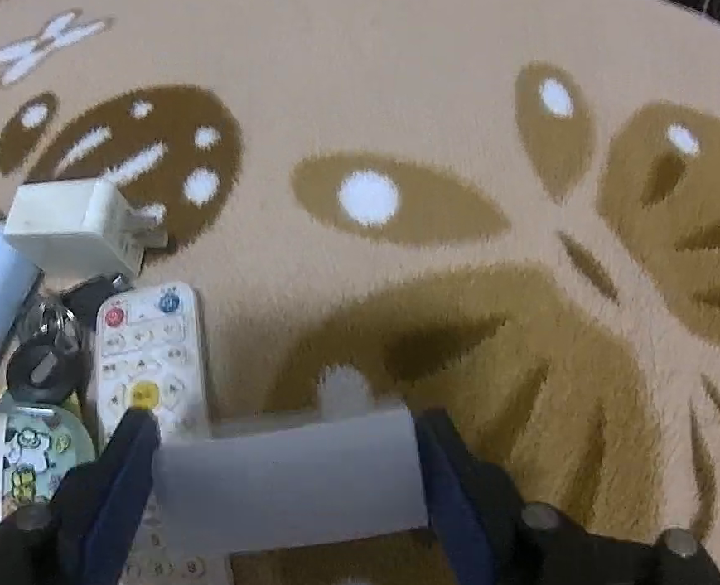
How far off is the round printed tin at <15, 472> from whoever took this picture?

approximately 12.4 centimetres

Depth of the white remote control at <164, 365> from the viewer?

approximately 16.7 centimetres

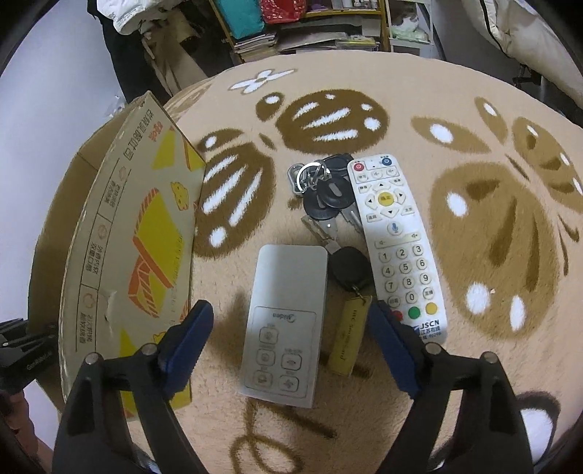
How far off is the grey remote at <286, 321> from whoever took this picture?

approximately 13.2 centimetres

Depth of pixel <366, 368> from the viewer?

approximately 12.2 centimetres

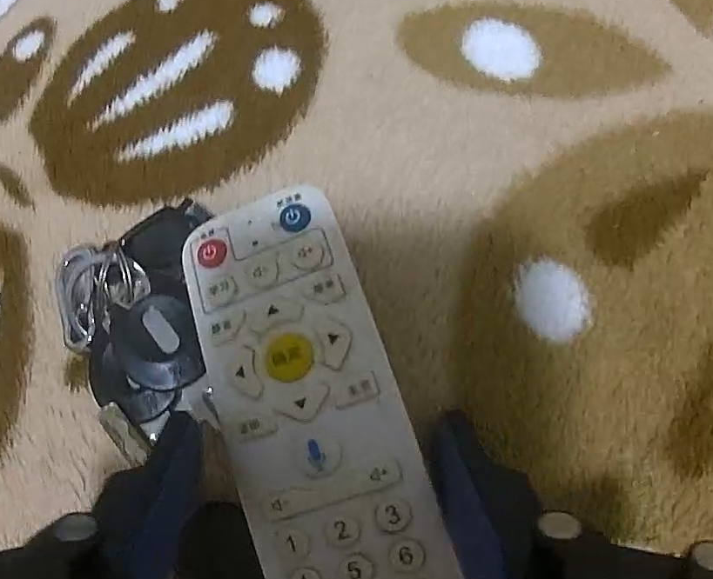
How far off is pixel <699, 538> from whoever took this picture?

approximately 10.4 centimetres

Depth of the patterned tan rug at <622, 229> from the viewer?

approximately 13.5 centimetres

